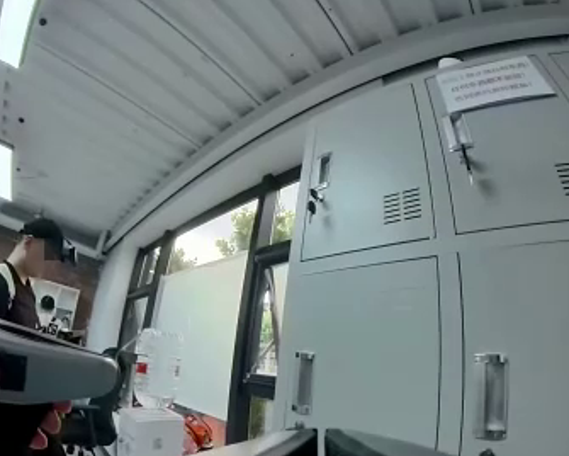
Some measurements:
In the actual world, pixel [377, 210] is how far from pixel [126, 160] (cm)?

Around 263.7 centimetres

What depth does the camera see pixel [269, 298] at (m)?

Around 1.630 metres

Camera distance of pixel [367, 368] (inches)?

Around 12.4 inches

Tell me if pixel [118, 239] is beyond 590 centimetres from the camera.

Nope

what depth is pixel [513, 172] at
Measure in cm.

Around 30.9 centimetres

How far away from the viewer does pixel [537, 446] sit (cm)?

Around 12.9 centimetres

